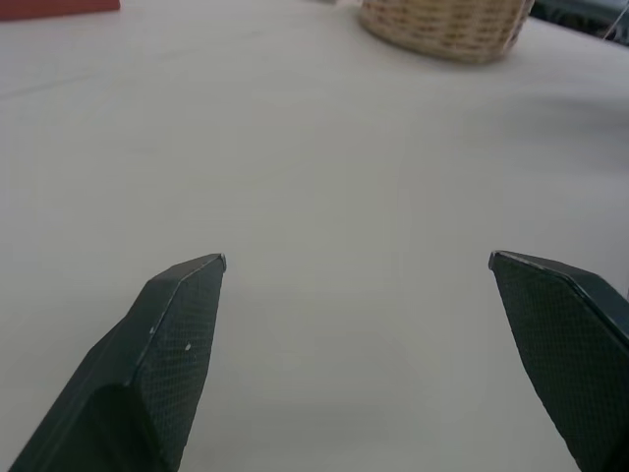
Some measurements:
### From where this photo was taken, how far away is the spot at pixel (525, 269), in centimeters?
8.7 centimeters

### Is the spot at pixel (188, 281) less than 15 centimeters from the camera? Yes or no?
yes

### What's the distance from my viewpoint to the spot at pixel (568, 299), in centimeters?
7.1 centimeters

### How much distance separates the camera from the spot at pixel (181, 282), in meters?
0.074 meters

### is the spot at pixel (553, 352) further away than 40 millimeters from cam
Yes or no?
yes

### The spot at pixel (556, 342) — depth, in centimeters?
7.5 centimeters

